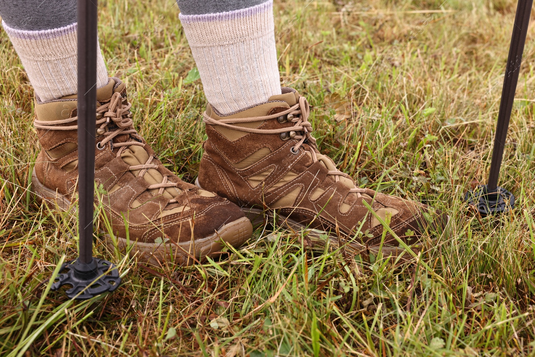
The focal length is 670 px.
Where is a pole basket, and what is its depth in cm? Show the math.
Location: (87, 278)
Edges: (52, 283), (119, 276)
Size in the image = √((119 − 52)² + (283 − 276)²) = 67 px
Actual size ≈ 5.9 cm
Distance = focal length × actual size ÷ size in the image = 670 × 5.9 ÷ 67 = 59.0 cm
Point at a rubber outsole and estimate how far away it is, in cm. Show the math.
Location: (334, 240)
Edges: (195, 184), (448, 235)
Size in the image = √((448 − 195)² + (235 − 184)²) = 258 px
Actual size ≈ 27.3 cm
Distance = focal length × actual size ÷ size in the image = 670 × 27.3 ÷ 258 = 70.9 cm
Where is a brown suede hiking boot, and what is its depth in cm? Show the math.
Location: (299, 175)
Edges: (207, 130), (440, 231)
Size in the image = √((440 − 207)² + (231 − 130)²) = 254 px
Actual size ≈ 27.0 cm
Distance = focal length × actual size ÷ size in the image = 670 × 27.0 ÷ 254 = 71.2 cm
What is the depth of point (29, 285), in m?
0.611
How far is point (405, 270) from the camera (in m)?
0.680
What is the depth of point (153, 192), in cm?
70.5
